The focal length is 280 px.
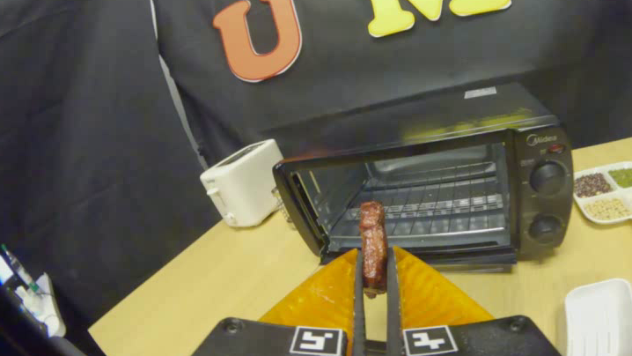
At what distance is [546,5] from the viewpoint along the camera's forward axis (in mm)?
358

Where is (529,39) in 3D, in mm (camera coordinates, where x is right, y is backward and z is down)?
(472, -428, -352)

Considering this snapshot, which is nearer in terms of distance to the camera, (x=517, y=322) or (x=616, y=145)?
(x=517, y=322)

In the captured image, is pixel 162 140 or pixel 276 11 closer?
pixel 276 11

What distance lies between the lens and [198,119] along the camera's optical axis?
38.96 inches

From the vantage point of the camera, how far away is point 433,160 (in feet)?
1.635

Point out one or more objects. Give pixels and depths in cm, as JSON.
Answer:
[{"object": "table", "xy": [229, 280], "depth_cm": 47.8}, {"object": "oven door", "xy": [315, 210], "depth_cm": 40.8}]

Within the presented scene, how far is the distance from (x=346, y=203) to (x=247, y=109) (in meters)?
0.562

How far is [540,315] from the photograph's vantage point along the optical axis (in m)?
0.189

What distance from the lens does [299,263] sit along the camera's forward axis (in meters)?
0.469

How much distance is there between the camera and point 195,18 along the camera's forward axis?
79.4cm

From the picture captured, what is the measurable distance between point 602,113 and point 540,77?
22.1cm

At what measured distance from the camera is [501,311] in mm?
226

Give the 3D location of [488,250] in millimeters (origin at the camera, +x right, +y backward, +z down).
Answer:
(199, -288, 110)

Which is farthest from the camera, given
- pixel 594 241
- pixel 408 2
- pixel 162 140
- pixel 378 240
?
pixel 162 140

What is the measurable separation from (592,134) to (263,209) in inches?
34.06

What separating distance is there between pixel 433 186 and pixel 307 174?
0.721ft

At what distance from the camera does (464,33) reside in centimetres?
50.2
